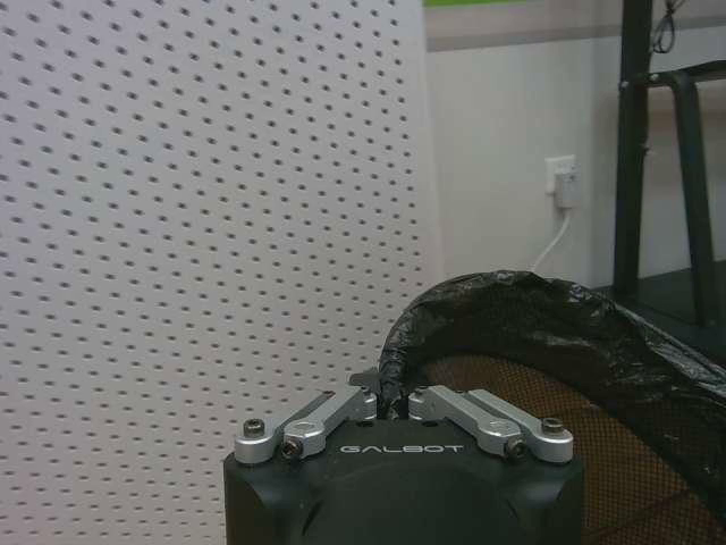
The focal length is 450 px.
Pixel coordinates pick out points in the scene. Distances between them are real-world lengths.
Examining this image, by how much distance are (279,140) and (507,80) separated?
0.797m

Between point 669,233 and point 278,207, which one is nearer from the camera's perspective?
point 278,207

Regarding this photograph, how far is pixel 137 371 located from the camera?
387mm

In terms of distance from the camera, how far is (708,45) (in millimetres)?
1108

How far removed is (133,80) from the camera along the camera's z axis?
1.100 ft

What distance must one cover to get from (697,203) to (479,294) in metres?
0.818

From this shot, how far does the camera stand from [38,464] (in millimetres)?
381

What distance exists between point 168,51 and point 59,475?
1.213ft

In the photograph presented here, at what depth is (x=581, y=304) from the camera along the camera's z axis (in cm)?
30.6

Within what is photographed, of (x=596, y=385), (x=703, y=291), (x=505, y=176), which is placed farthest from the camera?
(x=505, y=176)

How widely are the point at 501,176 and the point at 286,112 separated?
0.780 m

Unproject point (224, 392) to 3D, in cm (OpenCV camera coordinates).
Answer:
(-13.0, 10.6, 41.5)

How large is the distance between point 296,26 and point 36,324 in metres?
0.318

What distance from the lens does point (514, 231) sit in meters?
1.086

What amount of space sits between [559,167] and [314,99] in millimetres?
873

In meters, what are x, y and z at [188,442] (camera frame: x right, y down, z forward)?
(-0.163, 0.152, 0.415)

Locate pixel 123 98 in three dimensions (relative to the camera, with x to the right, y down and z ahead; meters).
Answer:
(-0.182, -0.137, 0.336)

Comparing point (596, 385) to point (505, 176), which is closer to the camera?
point (596, 385)

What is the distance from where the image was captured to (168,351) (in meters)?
0.390

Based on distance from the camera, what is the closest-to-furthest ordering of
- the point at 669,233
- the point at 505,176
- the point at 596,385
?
the point at 596,385 → the point at 505,176 → the point at 669,233

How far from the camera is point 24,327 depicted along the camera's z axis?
0.354 meters

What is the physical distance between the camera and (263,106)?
0.365 meters
